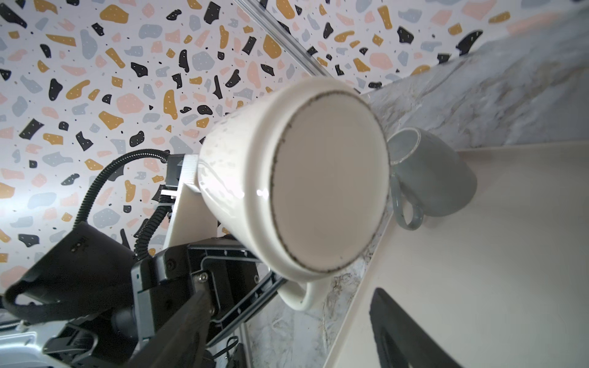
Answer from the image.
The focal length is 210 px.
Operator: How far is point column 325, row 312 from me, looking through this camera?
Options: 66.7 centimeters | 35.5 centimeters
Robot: 35.5 centimeters
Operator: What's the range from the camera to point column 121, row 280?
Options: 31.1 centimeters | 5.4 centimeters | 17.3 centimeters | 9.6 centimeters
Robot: 17.3 centimeters
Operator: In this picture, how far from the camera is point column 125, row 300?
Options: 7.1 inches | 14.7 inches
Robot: 7.1 inches
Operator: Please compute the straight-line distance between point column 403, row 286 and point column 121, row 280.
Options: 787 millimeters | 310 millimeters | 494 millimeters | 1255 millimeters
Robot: 310 millimeters
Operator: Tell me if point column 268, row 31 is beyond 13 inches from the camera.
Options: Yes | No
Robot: Yes
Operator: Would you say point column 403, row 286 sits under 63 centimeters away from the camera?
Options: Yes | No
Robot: Yes
